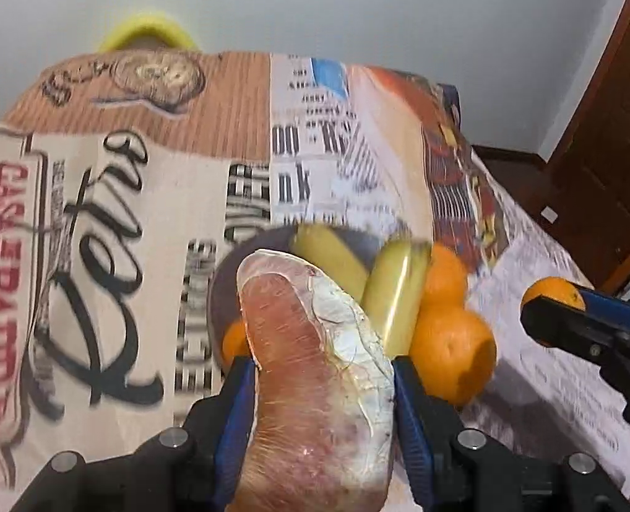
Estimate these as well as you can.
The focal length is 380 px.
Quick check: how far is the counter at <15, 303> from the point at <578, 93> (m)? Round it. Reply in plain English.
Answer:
The direct distance between the counter at <15, 303> and the point at <578, 93> works out to 2.36 m.
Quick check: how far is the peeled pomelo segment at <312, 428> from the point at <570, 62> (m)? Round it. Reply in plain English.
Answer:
The direct distance between the peeled pomelo segment at <312, 428> and the point at <570, 62> works out to 2.23 m.
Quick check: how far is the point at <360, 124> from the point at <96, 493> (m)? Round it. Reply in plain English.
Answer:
The direct distance between the point at <360, 124> and the point at <96, 493> works out to 0.47 m.
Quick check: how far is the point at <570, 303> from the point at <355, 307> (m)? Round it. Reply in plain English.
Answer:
The direct distance between the point at <570, 303> and the point at <355, 307> works out to 0.11 m.
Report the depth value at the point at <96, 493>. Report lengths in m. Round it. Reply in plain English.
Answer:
The camera is separated from the point at <96, 493> by 0.06 m.
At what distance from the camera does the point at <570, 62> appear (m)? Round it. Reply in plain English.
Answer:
By my estimate, the point at <570, 62> is 1.50 m from the camera.
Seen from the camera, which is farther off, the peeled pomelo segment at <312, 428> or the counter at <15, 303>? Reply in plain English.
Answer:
Of the peeled pomelo segment at <312, 428> and the counter at <15, 303>, the one farther from the camera is the counter.
